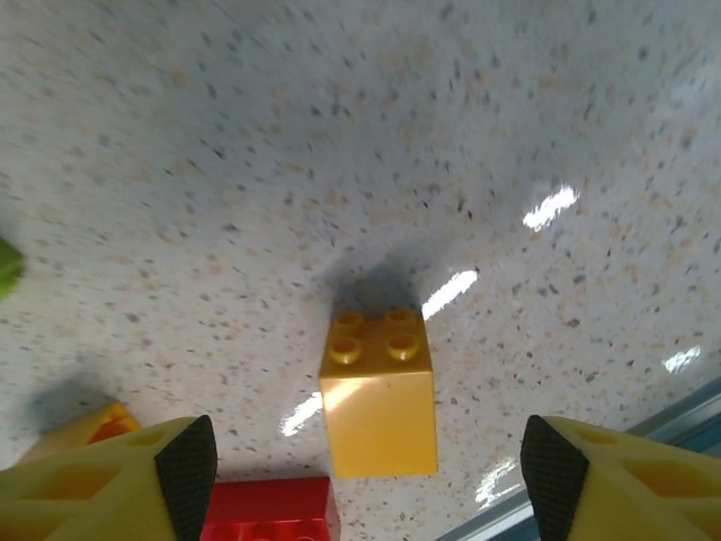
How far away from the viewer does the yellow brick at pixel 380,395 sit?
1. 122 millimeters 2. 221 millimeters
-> 1.
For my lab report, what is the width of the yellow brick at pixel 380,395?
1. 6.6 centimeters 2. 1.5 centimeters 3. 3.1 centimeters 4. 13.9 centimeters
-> 3.
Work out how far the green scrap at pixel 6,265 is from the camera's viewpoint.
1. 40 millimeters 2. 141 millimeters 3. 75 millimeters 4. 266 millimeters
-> 2.
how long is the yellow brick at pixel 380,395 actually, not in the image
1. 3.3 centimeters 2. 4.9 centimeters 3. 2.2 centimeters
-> 2.
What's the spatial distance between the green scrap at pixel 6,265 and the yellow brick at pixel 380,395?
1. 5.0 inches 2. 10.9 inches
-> 1.
